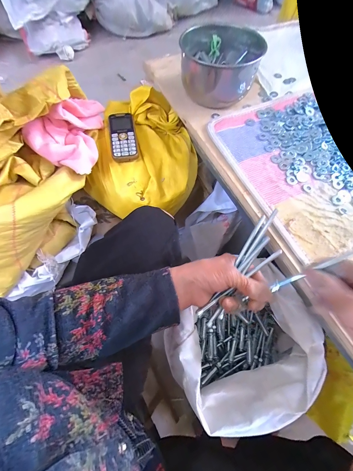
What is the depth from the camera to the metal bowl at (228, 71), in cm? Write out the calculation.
Edges: (179, 47), (267, 47)
Physical size across the line of sight ≈ 19.4 cm
Apparent size = 267 - 179 = 88 px
Focal length ≈ 210 px
Depth = focal length * physical size / apparent size = 210 * 19.4 / 88 = 46.3 cm
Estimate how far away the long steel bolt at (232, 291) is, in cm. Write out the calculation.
Edges: (196, 314), (282, 253)
Physical size across the line of sight ≈ 14.7 cm
Apparent size = sqrt((282 - 196)^2 + (314 - 253)^2) = 105 px
Depth = focal length * physical size / apparent size = 210 * 14.7 / 105 = 29.4 cm
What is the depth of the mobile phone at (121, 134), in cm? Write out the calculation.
Edges: (118, 113), (126, 161)
Physical size across the line of sight ≈ 11.3 cm
Apparent size = sqrt((126 - 118)^2 + (161 - 113)^2) = 49 px
Depth = focal length * physical size / apparent size = 210 * 11.3 / 49 = 48.4 cm
